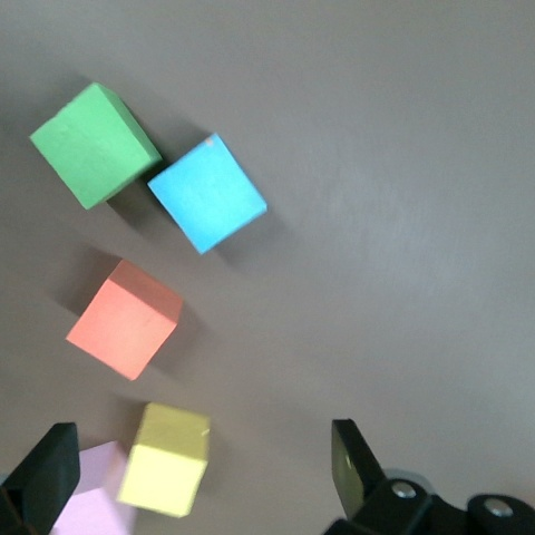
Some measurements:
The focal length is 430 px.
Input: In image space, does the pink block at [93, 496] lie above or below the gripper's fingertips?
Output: Below.
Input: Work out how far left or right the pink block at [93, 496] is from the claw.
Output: Left: 4.1 inches.
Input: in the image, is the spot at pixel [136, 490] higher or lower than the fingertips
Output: Lower.
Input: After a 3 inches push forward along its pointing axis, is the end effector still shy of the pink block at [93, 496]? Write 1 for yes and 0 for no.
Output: 1
